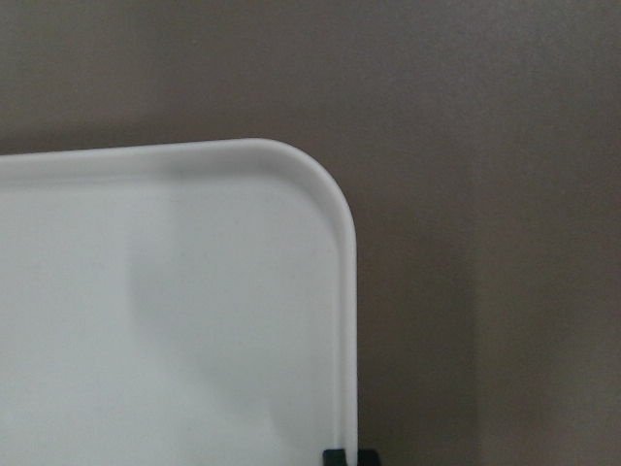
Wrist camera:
camera to point (515, 449) distance pls
A rough figure will do.
Answer: It's about 165 mm away.
Does point (72, 322) appear deeper in the image than point (479, 61)? Reply YES or NO.
Answer: YES
From this vantage point, how far off is point (184, 183)? A rough figure will do.
Answer: 179 mm or so.
please estimate depth for point (128, 66)
A rough figure will do.
Answer: Maybe 186 mm.
Quick one: depth of point (496, 450)? A rough figure will do.
Answer: 167 mm, roughly.
